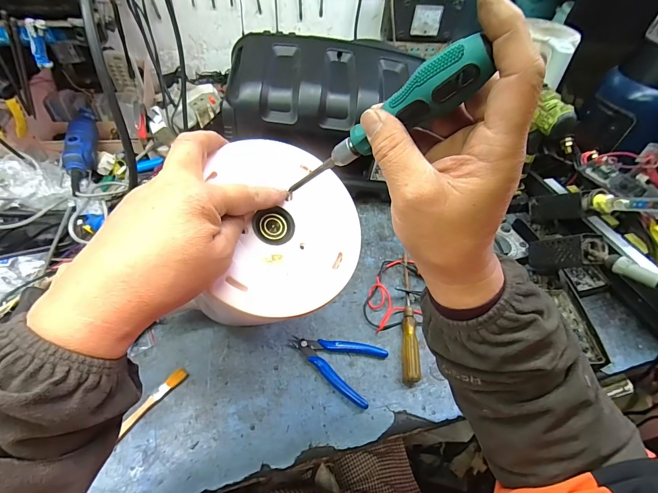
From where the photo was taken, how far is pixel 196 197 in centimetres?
22.3

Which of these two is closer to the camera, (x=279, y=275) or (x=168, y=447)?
(x=279, y=275)

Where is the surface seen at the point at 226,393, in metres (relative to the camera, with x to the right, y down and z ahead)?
(-0.124, 0.177, 0.414)

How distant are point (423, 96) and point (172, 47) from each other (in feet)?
2.506

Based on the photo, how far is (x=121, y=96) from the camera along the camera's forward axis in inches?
27.87

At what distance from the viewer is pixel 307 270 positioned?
0.292 m

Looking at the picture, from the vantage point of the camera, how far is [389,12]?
78.0 centimetres

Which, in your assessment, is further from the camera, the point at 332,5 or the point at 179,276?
the point at 332,5

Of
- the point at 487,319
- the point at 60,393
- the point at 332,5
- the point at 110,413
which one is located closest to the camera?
the point at 60,393

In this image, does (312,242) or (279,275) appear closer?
(279,275)

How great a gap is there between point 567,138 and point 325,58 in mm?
454

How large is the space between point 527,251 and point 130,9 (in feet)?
2.756

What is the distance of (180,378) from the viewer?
1.381ft

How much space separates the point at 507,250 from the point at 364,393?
324 millimetres

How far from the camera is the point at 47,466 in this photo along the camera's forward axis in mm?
163

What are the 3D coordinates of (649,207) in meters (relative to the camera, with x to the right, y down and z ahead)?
(0.422, -0.052, 0.453)

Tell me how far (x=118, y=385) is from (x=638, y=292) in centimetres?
67.1

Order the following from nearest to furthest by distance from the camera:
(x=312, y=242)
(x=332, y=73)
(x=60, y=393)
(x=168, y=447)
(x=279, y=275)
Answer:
(x=60, y=393) < (x=279, y=275) < (x=312, y=242) < (x=168, y=447) < (x=332, y=73)

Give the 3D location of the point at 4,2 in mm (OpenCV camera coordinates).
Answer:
(-411, -309, 436)

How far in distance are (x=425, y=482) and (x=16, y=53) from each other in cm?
136.5

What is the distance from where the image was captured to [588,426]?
25.4 centimetres

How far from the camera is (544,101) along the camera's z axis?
557mm

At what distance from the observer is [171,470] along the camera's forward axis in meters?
0.358
